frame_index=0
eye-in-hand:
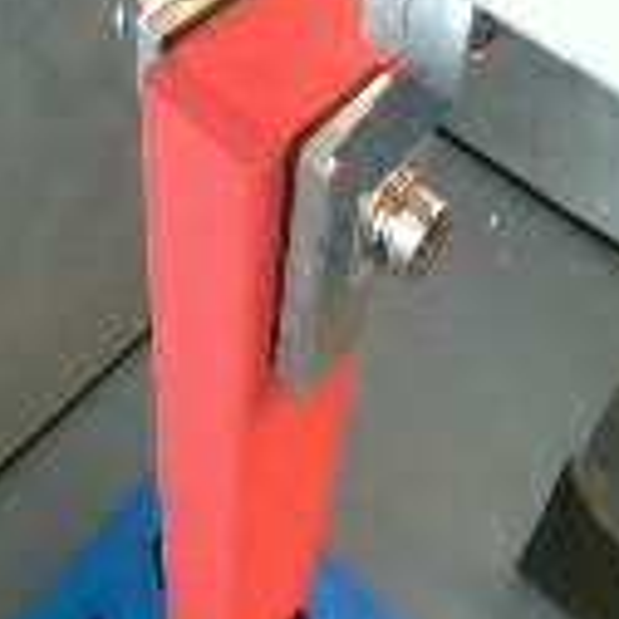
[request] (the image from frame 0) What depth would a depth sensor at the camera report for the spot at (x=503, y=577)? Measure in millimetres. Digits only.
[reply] 438
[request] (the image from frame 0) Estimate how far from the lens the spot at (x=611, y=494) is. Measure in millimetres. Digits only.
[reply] 466
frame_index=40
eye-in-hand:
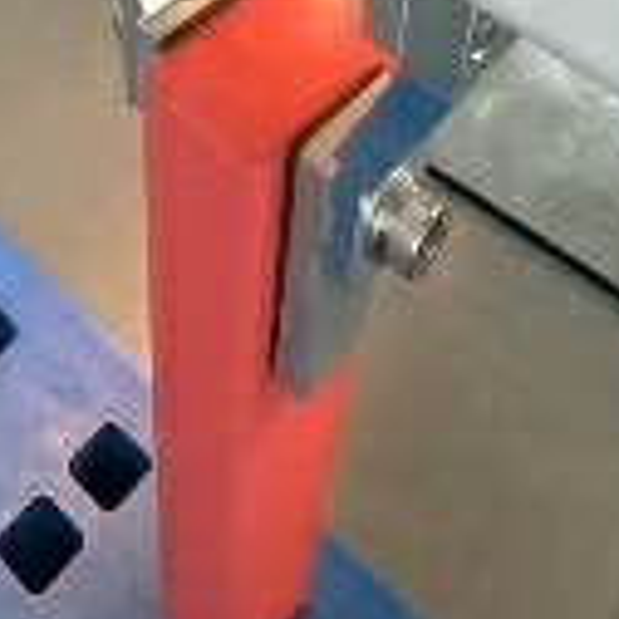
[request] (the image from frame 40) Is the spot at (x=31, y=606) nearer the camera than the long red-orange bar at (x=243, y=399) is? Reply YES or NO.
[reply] NO
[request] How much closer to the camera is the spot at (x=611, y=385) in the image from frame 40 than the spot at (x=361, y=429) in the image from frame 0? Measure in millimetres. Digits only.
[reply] 106
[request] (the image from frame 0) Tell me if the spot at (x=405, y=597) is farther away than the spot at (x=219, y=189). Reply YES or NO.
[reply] YES
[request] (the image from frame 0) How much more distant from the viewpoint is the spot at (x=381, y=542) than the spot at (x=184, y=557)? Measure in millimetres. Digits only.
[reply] 250
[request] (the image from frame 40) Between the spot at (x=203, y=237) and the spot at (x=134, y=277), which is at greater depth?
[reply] spot at (x=134, y=277)
